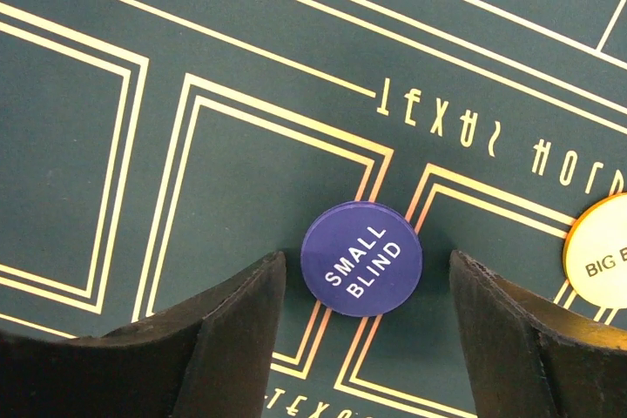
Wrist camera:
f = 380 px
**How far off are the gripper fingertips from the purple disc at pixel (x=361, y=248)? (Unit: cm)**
1.3

